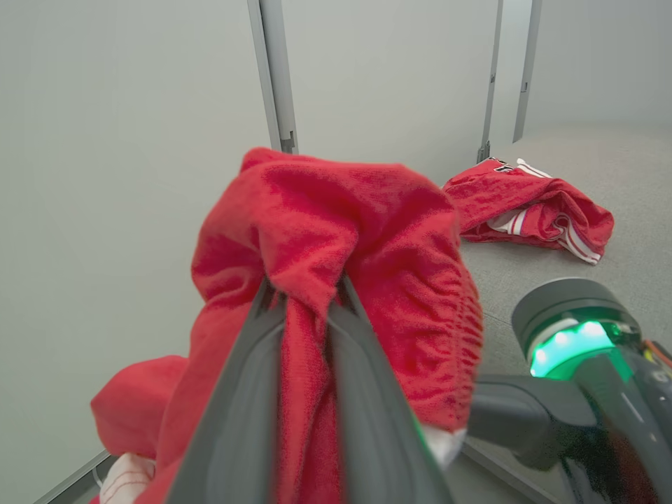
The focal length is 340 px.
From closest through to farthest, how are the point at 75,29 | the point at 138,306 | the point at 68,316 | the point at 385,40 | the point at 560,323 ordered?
1. the point at 560,323
2. the point at 75,29
3. the point at 68,316
4. the point at 138,306
5. the point at 385,40

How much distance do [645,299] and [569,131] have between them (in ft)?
2.672

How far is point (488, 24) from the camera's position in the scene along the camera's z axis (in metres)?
1.258

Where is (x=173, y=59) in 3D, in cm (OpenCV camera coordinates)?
(-24.8, -29.5, 49.6)

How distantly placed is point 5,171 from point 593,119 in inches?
62.38

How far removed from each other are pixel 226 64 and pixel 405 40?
574 millimetres

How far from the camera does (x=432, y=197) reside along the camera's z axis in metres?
0.097

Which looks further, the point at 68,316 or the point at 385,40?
the point at 385,40

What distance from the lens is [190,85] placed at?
1.723 ft

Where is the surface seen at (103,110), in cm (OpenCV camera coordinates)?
(-32.3, -19.8, 44.5)

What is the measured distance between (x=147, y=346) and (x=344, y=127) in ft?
2.097

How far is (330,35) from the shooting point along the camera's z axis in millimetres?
713

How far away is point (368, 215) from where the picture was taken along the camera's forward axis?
0.300 feet

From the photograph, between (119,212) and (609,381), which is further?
(119,212)

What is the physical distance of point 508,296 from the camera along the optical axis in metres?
0.441

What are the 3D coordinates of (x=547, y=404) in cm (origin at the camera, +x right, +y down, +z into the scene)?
(6.1, 4.5, 10.3)

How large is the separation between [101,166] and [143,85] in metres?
0.134

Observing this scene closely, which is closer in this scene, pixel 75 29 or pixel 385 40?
pixel 75 29

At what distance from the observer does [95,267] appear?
1.619 ft

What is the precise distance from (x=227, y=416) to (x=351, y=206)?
0.186 ft

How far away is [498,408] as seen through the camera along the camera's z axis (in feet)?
0.333

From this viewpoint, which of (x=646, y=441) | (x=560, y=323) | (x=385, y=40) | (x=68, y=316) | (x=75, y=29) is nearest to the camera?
(x=646, y=441)

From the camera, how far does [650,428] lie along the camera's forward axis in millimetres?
91
